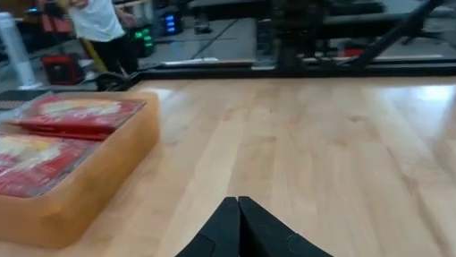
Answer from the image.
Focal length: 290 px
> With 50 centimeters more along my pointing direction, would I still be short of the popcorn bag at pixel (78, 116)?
nope
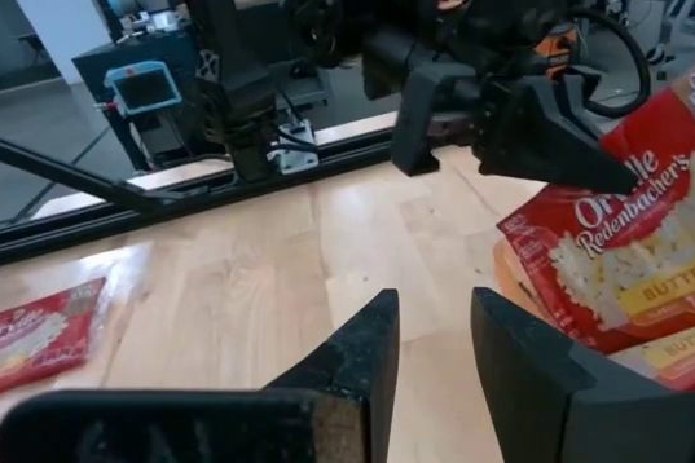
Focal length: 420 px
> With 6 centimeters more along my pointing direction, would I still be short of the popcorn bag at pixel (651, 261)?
yep
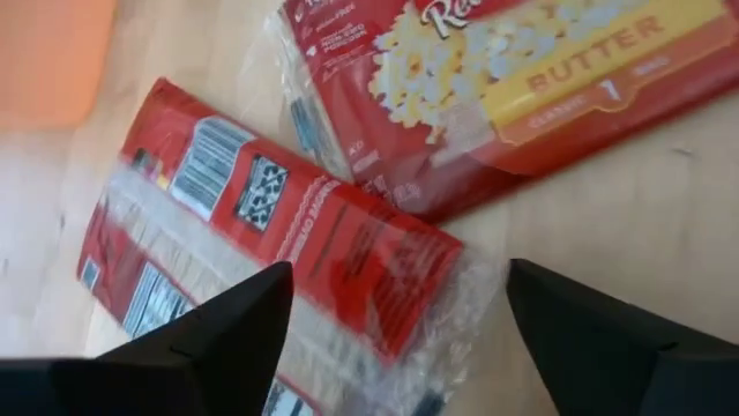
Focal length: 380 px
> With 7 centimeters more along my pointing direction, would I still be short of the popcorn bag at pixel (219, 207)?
nope
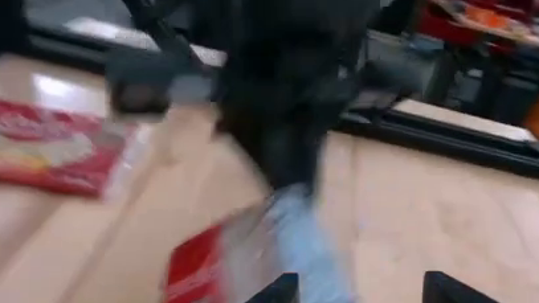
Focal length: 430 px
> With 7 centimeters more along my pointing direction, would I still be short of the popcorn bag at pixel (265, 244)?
yep
